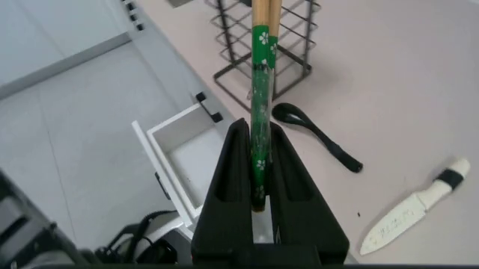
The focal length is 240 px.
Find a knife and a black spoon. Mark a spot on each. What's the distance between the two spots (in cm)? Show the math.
Knife: pixel (406, 214), depth: about 31.5 cm
Black spoon: pixel (288, 114), depth: about 39.7 cm
Offset across the image: about 19.3 cm
Depth offset = 39.7 - 31.5 = 8.2 cm
Straight-line distance = sqrt(offset across the image^2 + depth offset^2) = sqrt(19.3^2 + 8.2^2) = 21.0 cm
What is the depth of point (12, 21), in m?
1.308
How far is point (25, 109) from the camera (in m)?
1.573
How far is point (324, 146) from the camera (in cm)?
38.3
